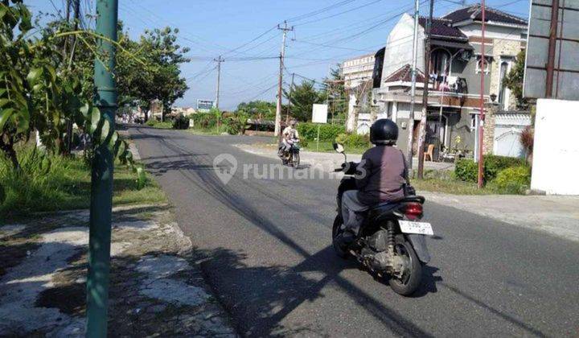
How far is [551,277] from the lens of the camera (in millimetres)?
6152

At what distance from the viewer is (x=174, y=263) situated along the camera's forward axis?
20.2 ft

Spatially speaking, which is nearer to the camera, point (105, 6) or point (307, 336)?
point (105, 6)

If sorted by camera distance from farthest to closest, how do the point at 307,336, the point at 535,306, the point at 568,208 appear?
the point at 568,208
the point at 535,306
the point at 307,336

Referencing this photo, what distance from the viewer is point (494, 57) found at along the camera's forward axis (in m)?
32.8

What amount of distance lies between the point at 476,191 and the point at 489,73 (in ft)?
66.5

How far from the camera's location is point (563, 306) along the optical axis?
5.09 metres

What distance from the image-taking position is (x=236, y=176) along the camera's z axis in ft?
52.9

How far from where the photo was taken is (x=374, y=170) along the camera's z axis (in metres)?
5.70

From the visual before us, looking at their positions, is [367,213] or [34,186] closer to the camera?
[367,213]

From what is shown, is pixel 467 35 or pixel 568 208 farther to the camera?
pixel 467 35

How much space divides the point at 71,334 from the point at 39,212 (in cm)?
577

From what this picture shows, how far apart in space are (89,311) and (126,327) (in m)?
1.70

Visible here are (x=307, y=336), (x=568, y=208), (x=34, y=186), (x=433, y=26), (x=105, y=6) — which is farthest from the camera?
(x=433, y=26)

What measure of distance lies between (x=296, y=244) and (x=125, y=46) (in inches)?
192

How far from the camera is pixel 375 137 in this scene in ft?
19.1

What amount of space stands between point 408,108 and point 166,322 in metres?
29.1

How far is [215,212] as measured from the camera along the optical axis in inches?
388

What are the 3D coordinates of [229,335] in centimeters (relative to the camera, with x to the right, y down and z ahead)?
(-48, 133, 411)

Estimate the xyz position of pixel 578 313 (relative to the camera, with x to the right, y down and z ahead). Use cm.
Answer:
(276, 138, 491)

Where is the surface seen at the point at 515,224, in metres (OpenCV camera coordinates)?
(4.44, 1.10, 10.12)

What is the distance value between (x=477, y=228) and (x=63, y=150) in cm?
804

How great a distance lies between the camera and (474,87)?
33.0 meters
